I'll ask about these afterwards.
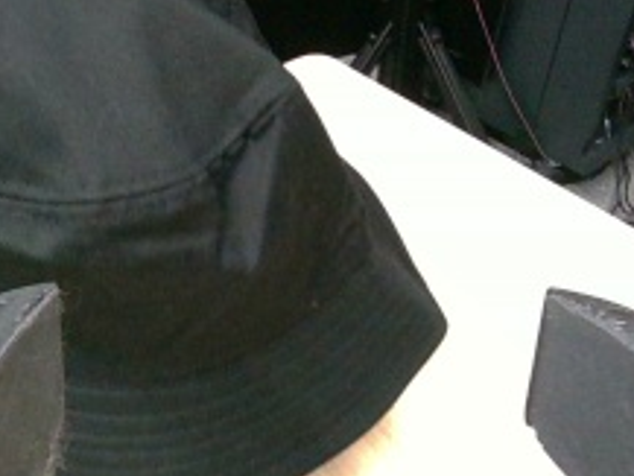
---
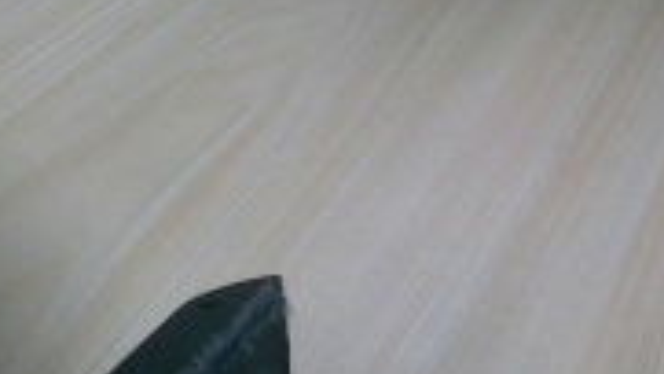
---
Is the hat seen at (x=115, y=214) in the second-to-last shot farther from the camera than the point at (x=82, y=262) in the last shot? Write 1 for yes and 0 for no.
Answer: 0
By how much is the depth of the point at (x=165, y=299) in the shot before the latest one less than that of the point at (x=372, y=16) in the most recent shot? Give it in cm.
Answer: 8.7 centimetres.
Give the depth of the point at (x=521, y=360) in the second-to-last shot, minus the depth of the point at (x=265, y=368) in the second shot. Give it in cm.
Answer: 30.0 centimetres.
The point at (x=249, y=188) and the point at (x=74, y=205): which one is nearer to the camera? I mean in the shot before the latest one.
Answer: The point at (x=74, y=205).
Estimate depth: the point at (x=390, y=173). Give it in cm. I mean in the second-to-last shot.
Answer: Approx. 52.1 centimetres.
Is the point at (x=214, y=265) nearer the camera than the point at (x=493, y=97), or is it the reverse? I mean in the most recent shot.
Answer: The point at (x=214, y=265).
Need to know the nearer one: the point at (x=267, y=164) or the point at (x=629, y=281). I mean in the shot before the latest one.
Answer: The point at (x=267, y=164).
